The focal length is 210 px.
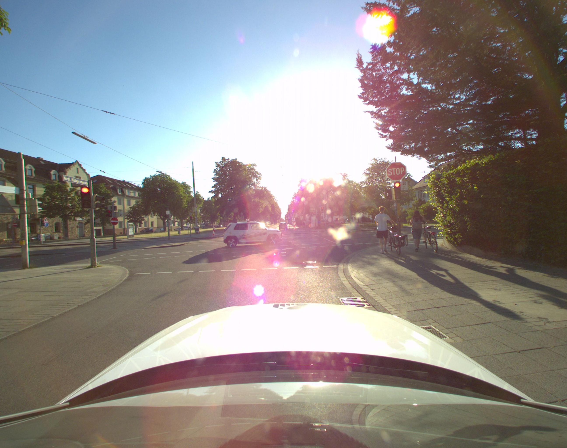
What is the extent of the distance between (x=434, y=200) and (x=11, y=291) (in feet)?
43.9

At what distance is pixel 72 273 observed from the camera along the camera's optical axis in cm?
708

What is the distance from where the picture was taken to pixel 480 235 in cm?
641

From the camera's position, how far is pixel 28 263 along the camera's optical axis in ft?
35.7

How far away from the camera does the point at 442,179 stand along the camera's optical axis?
785 cm

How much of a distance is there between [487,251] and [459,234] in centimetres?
116

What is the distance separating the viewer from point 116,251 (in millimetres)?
13655

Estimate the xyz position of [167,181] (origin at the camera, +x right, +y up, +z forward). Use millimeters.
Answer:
(-32843, 11060, 57867)

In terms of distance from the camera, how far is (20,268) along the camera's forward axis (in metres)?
9.32

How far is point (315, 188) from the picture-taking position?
37.3 meters

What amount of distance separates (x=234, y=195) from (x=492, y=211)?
1451 inches

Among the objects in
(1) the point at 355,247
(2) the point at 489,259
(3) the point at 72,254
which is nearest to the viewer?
(2) the point at 489,259

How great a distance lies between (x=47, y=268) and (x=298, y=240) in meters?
12.7

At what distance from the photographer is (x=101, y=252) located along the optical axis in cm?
1353

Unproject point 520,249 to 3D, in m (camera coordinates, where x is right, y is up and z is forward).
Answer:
(5.96, -0.69, 5.43)

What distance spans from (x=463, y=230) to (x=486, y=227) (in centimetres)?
97

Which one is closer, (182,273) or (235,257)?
(182,273)

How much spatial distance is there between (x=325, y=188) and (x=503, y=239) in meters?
27.7

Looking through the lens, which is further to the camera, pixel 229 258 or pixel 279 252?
pixel 279 252

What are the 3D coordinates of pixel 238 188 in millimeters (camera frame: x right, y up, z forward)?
(-8492, 5919, 36801)

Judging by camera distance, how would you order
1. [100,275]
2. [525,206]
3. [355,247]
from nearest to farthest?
[525,206], [100,275], [355,247]

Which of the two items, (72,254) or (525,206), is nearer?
(525,206)

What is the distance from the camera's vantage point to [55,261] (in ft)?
36.1
